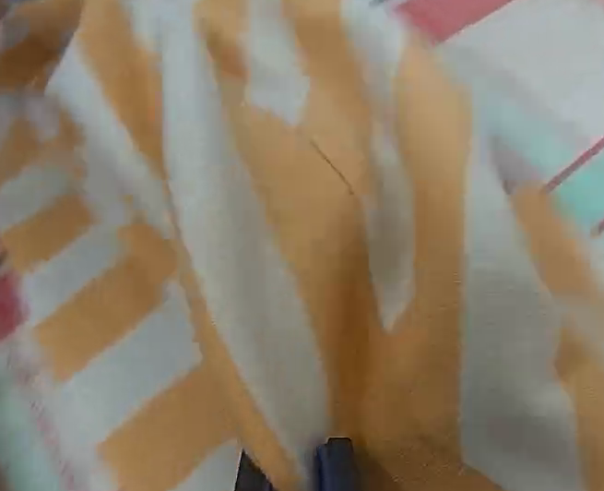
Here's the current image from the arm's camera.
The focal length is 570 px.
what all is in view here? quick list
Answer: A piece of striped fabric, the dark gripper tips, and a pale surface with red and mint green markings underneath.
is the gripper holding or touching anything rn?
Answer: Yes, the bunched-up fabric
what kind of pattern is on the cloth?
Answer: It has wide alternating orange and white stripes.
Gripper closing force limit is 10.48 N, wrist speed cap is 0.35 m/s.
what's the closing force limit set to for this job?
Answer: The gripper closing force limit is 10.48 N.
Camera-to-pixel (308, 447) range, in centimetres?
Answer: 11.7 cm
